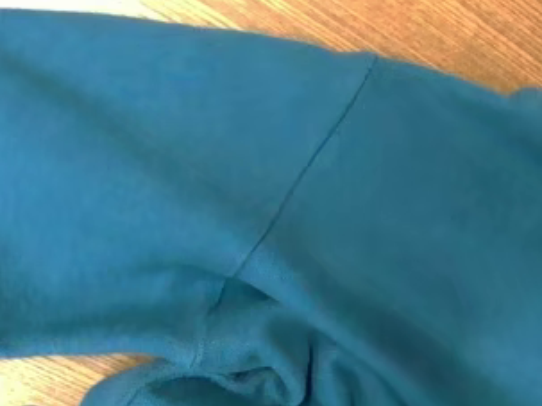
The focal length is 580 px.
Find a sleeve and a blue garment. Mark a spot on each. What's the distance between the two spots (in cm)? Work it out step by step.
Sleeve: at (95, 142), depth ≈ 23.4 cm
Blue garment: at (421, 263), depth ≈ 27.0 cm
Gap across the image ≈ 14.6 cm
Depth gap = 27.0 − 23.4 = 3.6 cm
Straight-line distance = √(gap across the image² + depth gap²) = √(14.6² + 3.6²) = 15.0 cm
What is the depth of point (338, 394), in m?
0.25
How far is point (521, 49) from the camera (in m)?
0.29
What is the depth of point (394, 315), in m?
0.26
